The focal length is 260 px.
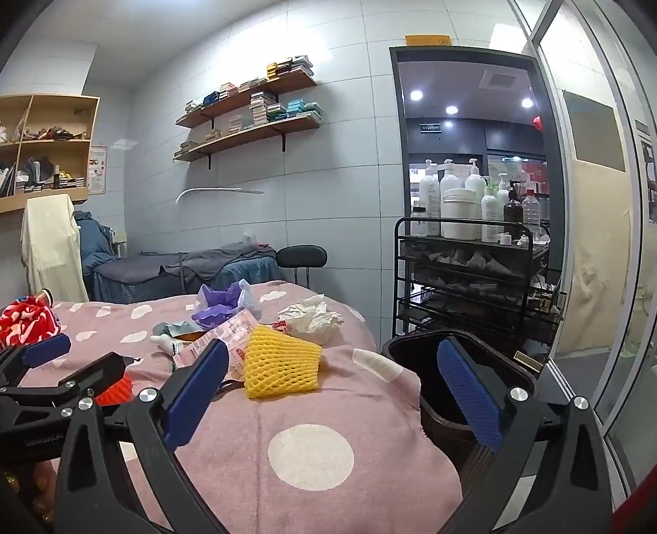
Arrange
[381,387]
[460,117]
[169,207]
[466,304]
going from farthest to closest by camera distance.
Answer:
[460,117]
[169,207]
[466,304]
[381,387]

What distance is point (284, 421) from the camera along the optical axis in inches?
8.04

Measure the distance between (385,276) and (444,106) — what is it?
3416 millimetres

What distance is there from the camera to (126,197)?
229.7cm

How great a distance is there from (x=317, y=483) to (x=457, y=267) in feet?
2.229

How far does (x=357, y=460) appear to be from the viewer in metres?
0.165

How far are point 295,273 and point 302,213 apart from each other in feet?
1.209

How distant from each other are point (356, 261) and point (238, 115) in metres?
1.225

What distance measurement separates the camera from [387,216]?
1.393m

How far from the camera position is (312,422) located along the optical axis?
20.5 cm

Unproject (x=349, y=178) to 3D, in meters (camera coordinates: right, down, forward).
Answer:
(0.120, -0.507, 1.428)

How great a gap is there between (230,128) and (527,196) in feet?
5.529

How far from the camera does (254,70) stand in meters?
1.473

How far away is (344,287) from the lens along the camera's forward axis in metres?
1.561

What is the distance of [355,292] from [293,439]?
1373mm

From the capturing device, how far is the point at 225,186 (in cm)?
173.9

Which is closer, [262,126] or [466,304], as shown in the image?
[466,304]

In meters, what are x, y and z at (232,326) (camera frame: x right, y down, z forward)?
(-0.132, 0.082, 0.332)

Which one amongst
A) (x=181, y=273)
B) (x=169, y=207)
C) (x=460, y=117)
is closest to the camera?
(x=181, y=273)

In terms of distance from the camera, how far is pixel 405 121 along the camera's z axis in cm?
126.0

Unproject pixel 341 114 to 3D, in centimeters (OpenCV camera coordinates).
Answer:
(7.7, -91.0, 136.0)

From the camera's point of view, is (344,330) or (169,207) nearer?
(344,330)

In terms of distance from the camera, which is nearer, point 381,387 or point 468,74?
point 381,387
